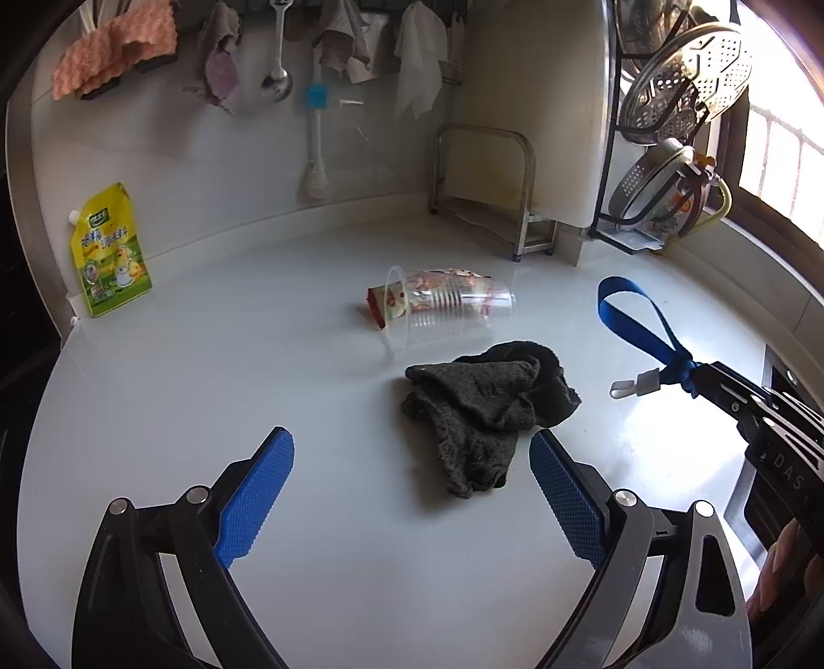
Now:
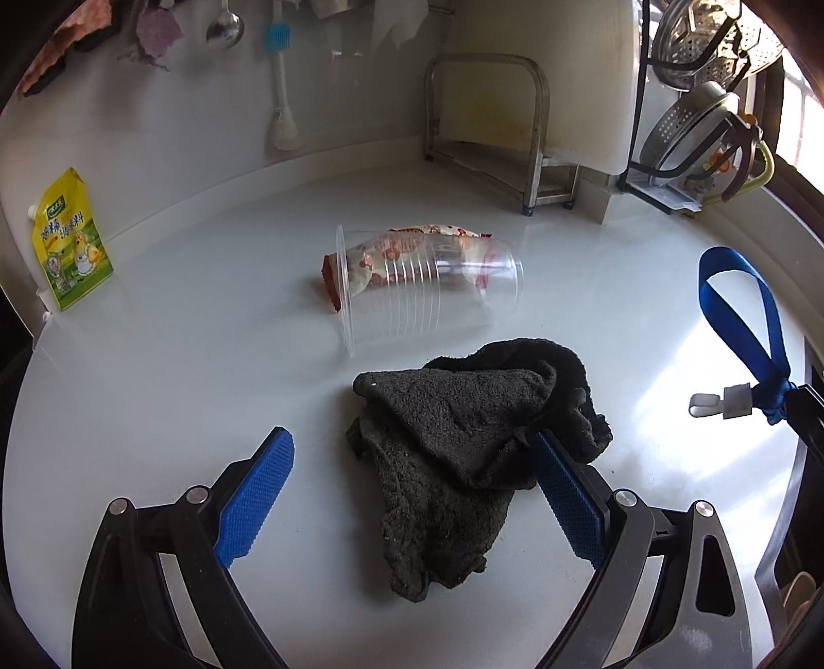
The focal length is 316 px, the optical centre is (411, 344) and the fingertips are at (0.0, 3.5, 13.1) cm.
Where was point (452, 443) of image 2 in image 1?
[477, 403]
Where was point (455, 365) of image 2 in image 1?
[473, 359]
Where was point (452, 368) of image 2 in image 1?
[472, 361]
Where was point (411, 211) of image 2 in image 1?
[421, 256]
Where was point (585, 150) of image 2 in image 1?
[561, 208]
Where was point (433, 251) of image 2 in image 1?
[452, 287]
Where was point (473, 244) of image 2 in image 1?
[478, 283]
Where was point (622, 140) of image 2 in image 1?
[590, 199]
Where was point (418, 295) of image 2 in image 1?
[441, 317]
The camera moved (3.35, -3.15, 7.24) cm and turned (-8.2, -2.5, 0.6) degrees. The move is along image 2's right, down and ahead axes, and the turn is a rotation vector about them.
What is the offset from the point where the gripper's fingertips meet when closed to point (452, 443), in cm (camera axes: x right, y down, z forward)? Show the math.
Match in image 1: (477, 403)
Lens distortion: small
Corrected for the turn = (477, 403) rotated by (8.2, 2.5, -0.6) degrees = (491, 357)
Shift in y = 357 - 443 = -86 px
Pixels from centre = 357 - 344 = 13 px
Depth = (focal length · move down - pixels from centre · move ahead) / shift = (316 · (-3.15) - 13 · 7.24) / (-86) = (-995.4 - 94.12) / (-86) = -1089.52 / (-86) = 12.7 cm
Right of the camera ≈ 1.7 cm
Down from the camera ≈ 4.2 cm
Offset = (right, down, depth) - fingertips = (1.7, 4.2, 12.7) - (0.0, 3.5, 13.1) = (1.7, 0.7, -0.4) cm
Would closing now pinch that exact spot? yes
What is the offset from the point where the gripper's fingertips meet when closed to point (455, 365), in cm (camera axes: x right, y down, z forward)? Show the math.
Match in image 1: (473, 359)
Lens distortion: small
Corrected for the turn = (473, 359) rotated by (8.2, 2.5, -0.6) degrees = (488, 313)
Shift in y = 313 - 365 = -52 px
Pixels from centre = 313 - 344 = -31 px
Depth = (focal length · move down - pixels from centre · move ahead) / shift = (316 · (-3.15) - (-31) · 7.24) / (-52) = (-995.4 - (-224.44)) / (-52) = -770.96 / (-52) = 14.8 cm
Right of the camera = (x - centre x) · depth / focal length = (455 - 411) · 14.8 / 316 = 2.1 cm
Down from the camera = (y - centre y) · depth / focal length = (365 - 344) · 14.8 / 316 = 1.0 cm
Offset = (right, down, depth) - fingertips = (2.1, 1.0, 14.8) - (0.0, 3.5, 13.1) = (2.1, -2.5, 1.7) cm
Would closing now pinch that exact spot? no
